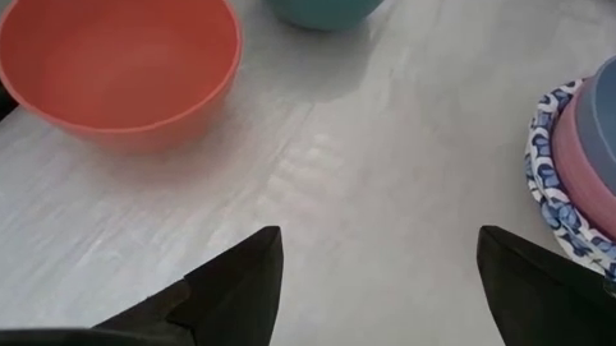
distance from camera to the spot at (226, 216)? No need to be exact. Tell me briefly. It's about 29 cm away.
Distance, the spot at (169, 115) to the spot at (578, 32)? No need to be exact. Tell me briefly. Close to 43 cm.
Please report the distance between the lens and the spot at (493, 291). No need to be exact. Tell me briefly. Around 9 cm.
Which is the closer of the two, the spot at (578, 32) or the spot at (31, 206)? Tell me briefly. The spot at (31, 206) is nearer the lens.
